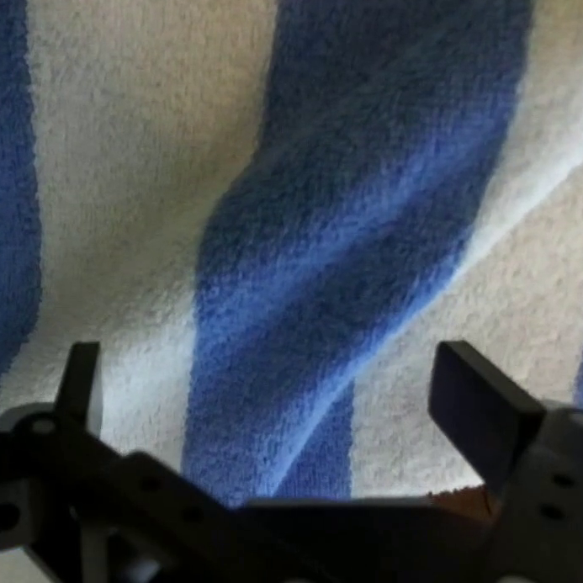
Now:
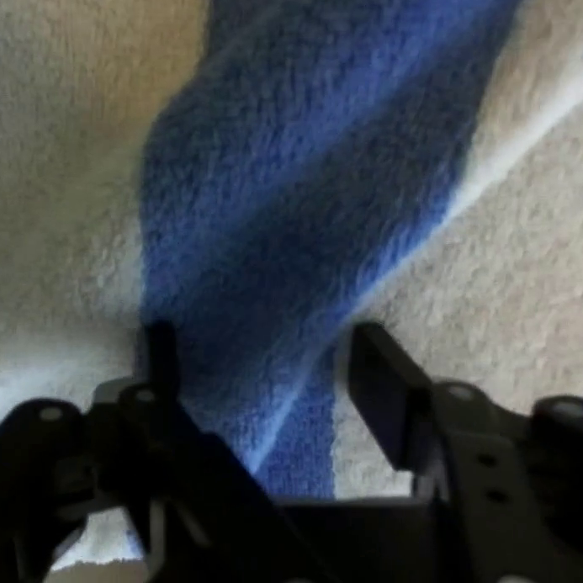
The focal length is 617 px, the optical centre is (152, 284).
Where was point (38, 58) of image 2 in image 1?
[133, 148]
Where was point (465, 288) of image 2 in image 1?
[461, 329]
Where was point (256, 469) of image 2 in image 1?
[288, 466]
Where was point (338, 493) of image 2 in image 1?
[354, 488]
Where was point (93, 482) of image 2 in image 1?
on the gripper
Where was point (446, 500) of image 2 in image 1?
on the gripper
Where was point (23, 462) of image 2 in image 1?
on the gripper
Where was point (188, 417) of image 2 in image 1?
on the gripper
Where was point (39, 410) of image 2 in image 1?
on the gripper
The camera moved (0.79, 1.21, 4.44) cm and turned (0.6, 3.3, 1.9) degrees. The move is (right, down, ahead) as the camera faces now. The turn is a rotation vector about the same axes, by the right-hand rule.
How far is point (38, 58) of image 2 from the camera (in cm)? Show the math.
Match in image 1: (133, 148)
Lens distortion: small
Corrected for the turn = (133, 148) rotated by (-0.6, -3.3, -1.9) degrees = (93, 156)
Parallax in y = 156 - 58 = 98 px
Pixels from centre = 156 - 284 = -128 px
Depth = (focal length × move down - pixels from centre × move ahead) / parallax = (617 × 1.21 - (-128) × 4.44) / 98 = (746.57 - (-568.32)) / 98 = 1314.89 / 98 = 13.4 cm
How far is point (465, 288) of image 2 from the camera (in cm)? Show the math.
Match in image 1: (461, 329)
Lens distortion: small
Corrected for the turn = (461, 329) rotated by (-0.6, -3.3, -1.9) degrees = (419, 325)
Parallax in x = 419 - 465 = -46 px
Pixels from centre = 419 - 152 = 267 px
Depth = (focal length × move right - pixels from centre × move ahead) / parallax = (617 × 0.79 - 267 × 4.44) / (-46) = (487.43 - 1185.48) / (-46) = -698.05 / (-46) = 15.2 cm
